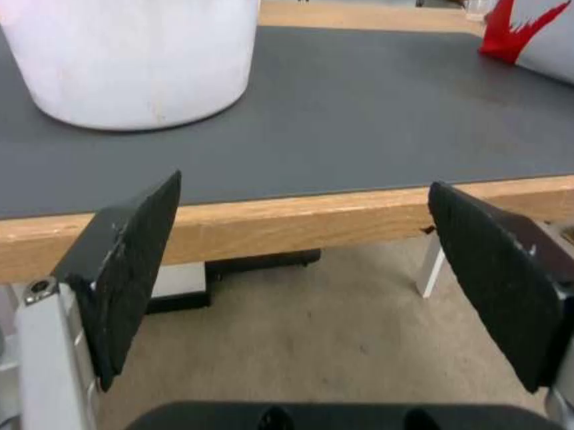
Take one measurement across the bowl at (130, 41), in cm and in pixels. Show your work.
Real span ≈ 19.2 cm
Edge pixels: (6, 41), (254, 41)
Span in pixels = 254 − 6 = 248 px
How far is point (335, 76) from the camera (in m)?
0.38
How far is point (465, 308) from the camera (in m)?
1.23
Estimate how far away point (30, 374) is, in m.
0.06
